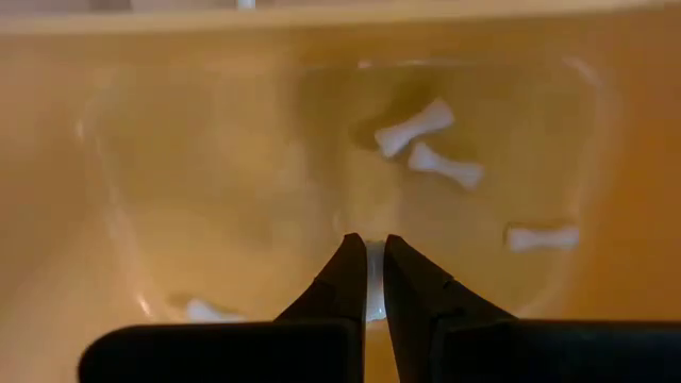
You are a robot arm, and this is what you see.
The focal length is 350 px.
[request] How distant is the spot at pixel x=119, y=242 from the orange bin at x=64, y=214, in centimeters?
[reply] 1.9 cm
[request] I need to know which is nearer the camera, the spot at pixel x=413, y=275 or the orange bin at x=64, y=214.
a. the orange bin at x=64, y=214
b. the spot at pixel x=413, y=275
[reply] b.
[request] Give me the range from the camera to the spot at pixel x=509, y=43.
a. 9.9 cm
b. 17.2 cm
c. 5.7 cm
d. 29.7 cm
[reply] a.
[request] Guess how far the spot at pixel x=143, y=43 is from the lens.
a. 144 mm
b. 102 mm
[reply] b.
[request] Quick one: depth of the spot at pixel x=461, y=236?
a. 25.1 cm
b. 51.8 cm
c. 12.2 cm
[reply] c.
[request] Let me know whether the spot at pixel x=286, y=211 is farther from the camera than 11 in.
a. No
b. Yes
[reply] a.
